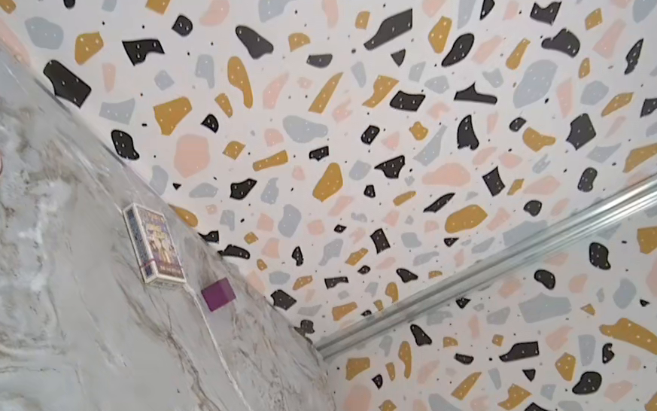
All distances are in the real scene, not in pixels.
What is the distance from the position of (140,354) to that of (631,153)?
0.793 m

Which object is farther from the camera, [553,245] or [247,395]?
[553,245]

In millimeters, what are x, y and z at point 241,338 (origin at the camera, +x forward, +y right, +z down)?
(664, -119, 170)

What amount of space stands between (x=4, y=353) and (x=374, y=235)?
2.055 ft

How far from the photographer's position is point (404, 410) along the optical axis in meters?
0.888

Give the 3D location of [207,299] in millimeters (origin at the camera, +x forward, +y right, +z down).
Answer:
(615, -155, 113)

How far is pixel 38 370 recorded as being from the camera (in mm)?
322

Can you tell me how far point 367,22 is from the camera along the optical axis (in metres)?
0.626

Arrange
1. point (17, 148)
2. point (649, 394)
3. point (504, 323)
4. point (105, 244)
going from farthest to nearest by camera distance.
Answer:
point (504, 323) > point (649, 394) > point (105, 244) > point (17, 148)

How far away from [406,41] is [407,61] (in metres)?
0.025

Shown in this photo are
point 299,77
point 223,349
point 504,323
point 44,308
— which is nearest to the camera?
point 44,308

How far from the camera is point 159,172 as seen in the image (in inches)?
25.86

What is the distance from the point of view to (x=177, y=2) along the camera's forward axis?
539 millimetres

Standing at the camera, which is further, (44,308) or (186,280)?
(186,280)

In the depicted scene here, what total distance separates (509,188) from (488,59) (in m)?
0.235

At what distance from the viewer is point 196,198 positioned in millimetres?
701

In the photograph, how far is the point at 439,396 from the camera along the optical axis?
2.887ft

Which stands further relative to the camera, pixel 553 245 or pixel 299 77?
pixel 553 245

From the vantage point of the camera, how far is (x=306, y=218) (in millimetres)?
789

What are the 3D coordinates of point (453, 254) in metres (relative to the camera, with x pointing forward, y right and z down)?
(0.943, 0.205, 0.087)

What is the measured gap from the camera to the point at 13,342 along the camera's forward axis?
1.025 ft

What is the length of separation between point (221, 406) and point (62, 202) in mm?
268

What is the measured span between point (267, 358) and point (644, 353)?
535mm
